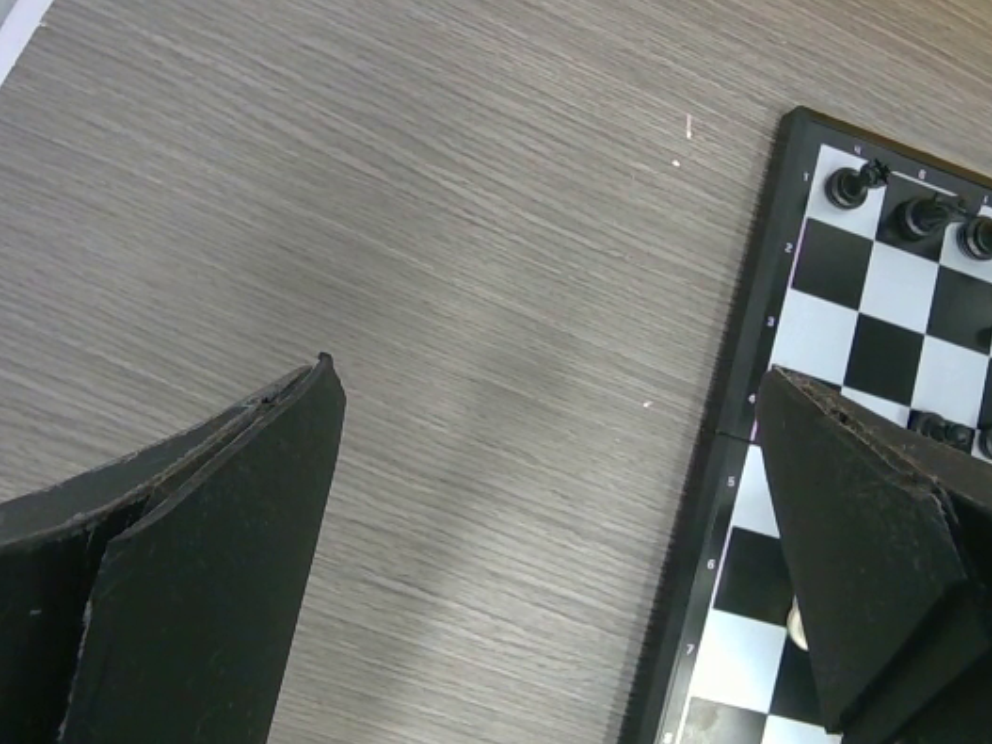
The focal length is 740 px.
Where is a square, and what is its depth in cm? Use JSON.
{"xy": [883, 358], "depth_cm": 29.9}
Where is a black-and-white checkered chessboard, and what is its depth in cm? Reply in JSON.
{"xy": [889, 317], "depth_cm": 30.2}
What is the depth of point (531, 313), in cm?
29.0
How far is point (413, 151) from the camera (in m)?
0.290
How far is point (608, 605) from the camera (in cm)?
28.2
